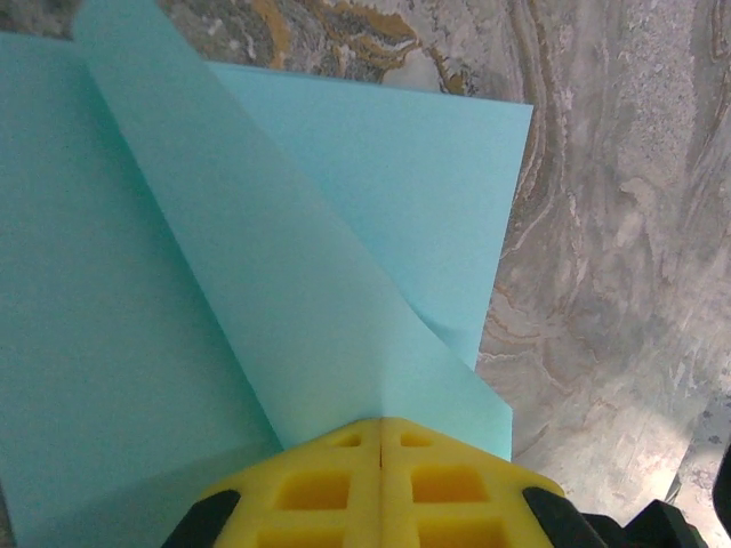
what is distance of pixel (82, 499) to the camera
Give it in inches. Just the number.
2.6
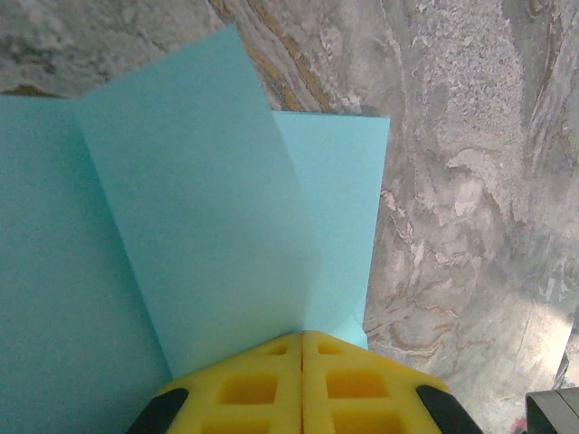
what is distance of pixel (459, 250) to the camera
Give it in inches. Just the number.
5.9
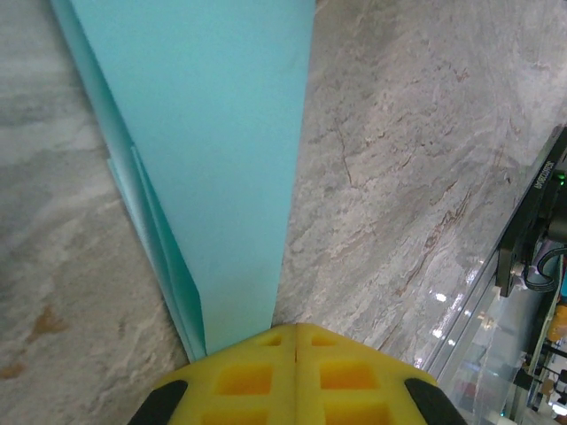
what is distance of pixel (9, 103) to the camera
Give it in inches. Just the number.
1.6
